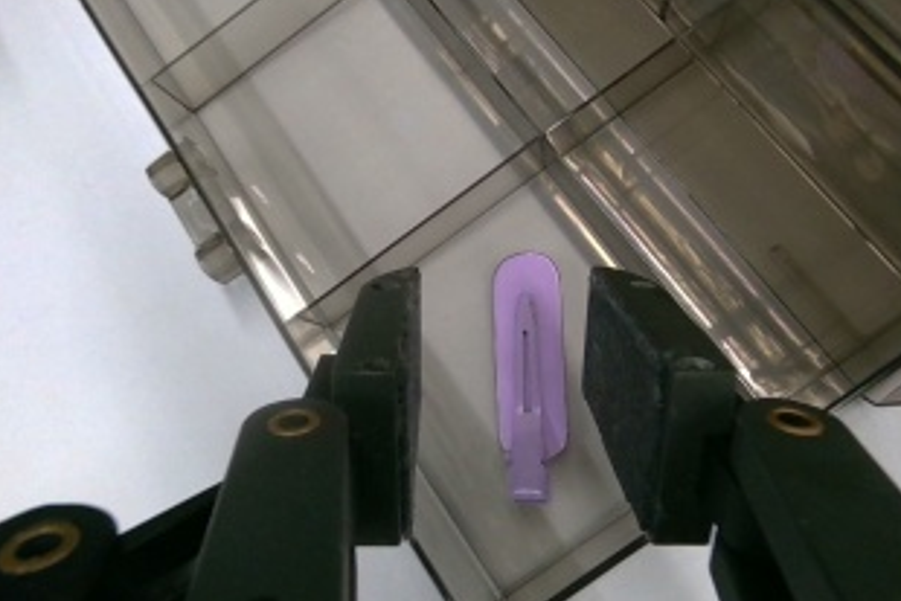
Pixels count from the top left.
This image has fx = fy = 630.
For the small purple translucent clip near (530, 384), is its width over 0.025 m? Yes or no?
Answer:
no
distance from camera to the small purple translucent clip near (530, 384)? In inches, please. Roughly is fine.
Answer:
Approximately 5 in.
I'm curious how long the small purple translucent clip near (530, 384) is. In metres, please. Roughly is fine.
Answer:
Best guess, 0.05 m.
